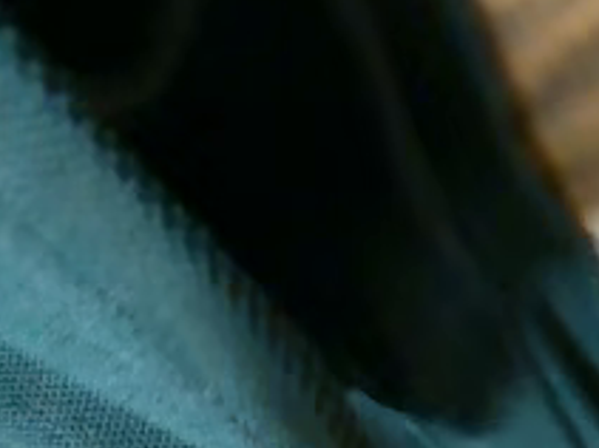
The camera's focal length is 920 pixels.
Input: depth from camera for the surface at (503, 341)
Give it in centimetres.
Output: About 9.7 centimetres
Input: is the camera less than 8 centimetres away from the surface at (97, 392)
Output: No
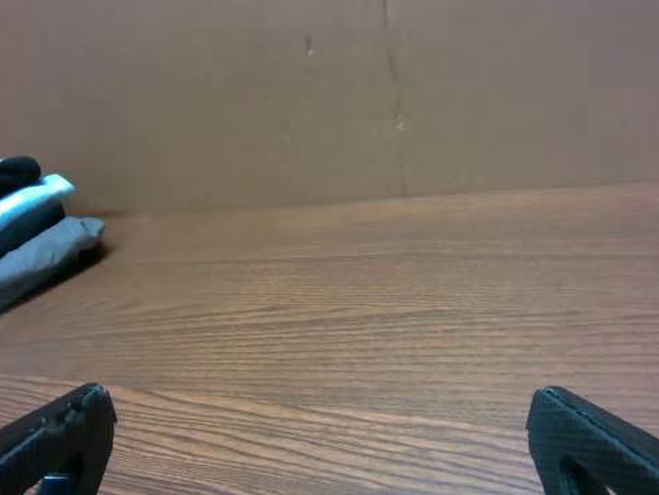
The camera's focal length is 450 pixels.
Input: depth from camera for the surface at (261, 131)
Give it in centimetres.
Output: About 63.4 centimetres
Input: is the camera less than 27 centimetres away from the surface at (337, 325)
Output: No
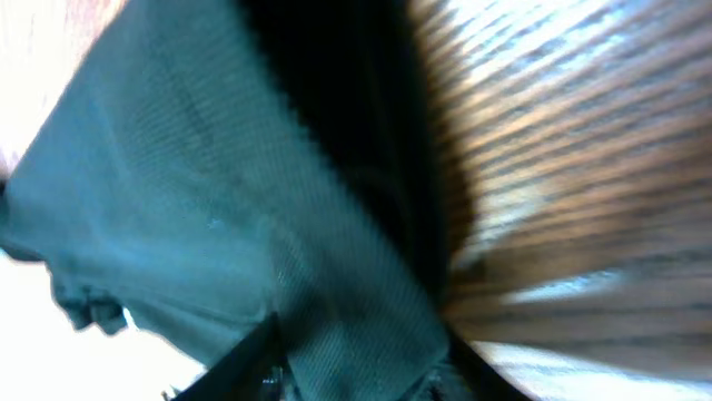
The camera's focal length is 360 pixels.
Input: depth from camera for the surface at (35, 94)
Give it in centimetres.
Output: About 17.6 centimetres
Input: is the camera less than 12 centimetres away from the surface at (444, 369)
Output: Yes
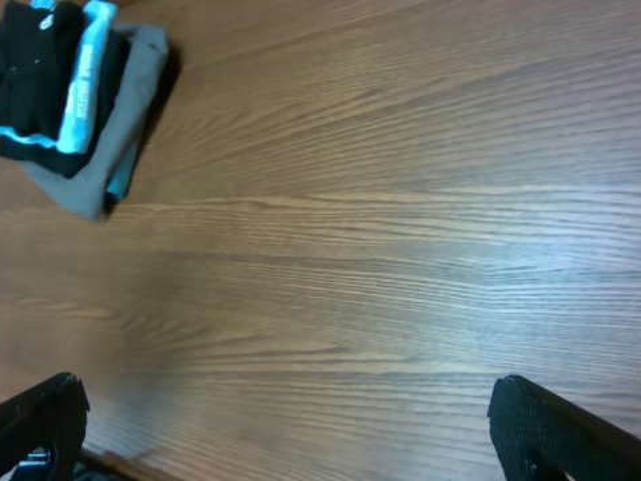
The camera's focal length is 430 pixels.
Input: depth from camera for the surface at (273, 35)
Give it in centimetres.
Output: About 57.7 centimetres
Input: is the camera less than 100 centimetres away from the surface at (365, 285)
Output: Yes
